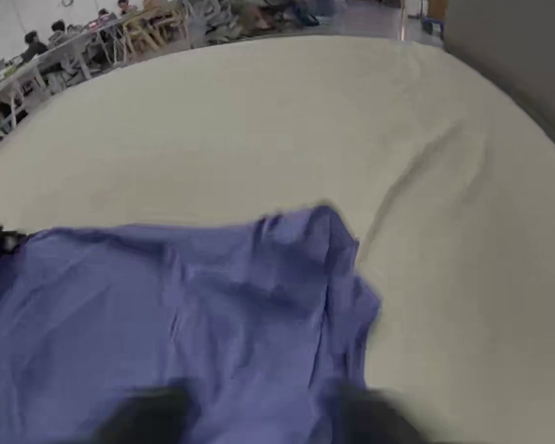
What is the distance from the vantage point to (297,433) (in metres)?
0.157

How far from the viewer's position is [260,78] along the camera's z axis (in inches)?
24.83

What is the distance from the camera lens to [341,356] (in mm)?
198

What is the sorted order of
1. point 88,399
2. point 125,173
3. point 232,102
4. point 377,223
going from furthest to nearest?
point 232,102 → point 125,173 → point 377,223 → point 88,399

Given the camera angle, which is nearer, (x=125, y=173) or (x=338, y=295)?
(x=338, y=295)

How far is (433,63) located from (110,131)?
37.19 inches

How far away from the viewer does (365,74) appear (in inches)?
24.44

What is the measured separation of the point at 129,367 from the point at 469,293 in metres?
0.333

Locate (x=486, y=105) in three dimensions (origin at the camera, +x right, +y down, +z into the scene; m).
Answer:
(0.504, -0.299, 0.522)

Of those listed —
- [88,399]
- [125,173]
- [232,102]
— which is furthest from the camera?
[232,102]

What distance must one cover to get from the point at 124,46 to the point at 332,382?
533.4 cm

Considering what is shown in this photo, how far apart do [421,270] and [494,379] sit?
130 mm

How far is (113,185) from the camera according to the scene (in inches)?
15.39

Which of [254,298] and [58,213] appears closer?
[254,298]

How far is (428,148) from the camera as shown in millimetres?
391

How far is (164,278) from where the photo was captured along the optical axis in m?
0.261

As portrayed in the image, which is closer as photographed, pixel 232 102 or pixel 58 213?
pixel 58 213

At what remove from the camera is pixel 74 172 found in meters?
0.445

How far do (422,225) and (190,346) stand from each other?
271mm

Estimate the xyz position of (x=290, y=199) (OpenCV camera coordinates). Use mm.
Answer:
(16, -27, 329)

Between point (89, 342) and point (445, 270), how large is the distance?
369mm

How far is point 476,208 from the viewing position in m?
0.304

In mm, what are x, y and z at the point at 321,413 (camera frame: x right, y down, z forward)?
(34, 137, 167)
